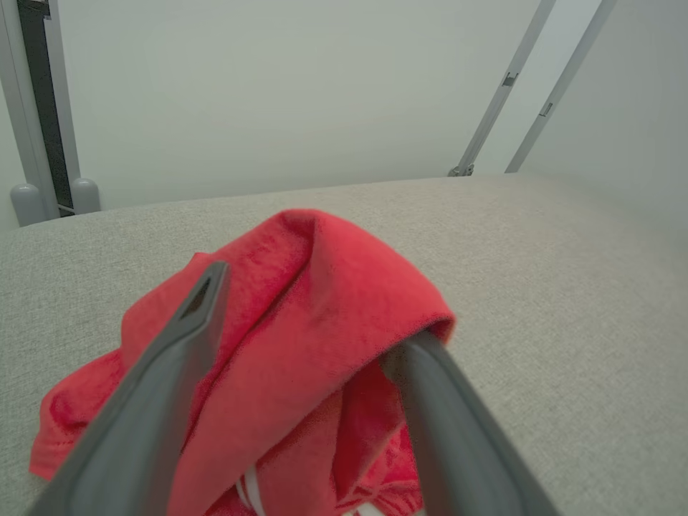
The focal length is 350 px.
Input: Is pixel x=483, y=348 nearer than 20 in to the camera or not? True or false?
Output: true
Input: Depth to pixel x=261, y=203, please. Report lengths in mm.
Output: about 392 mm
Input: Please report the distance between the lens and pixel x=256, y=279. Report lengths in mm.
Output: about 113 mm
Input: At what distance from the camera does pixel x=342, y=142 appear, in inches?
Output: about 31.6 in
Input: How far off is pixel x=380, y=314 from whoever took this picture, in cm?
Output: about 8.3 cm
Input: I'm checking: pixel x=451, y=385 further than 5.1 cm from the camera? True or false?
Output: true
